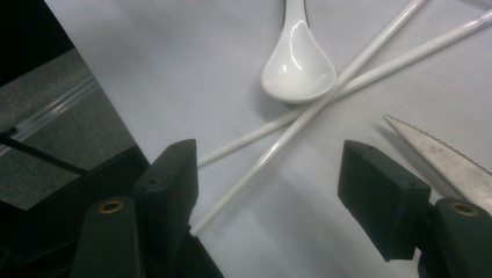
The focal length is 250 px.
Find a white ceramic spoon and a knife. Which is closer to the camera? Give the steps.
White ceramic spoon: at (299, 73), depth ≈ 15.2 cm
Knife: at (469, 176), depth ≈ 11.5 cm
Compare the depths: 11.5 < 15.2
Answer: knife
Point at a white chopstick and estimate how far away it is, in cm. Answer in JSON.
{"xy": [357, 63], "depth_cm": 16.0}
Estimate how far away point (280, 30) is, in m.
0.187
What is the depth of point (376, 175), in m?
0.075
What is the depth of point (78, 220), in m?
0.255
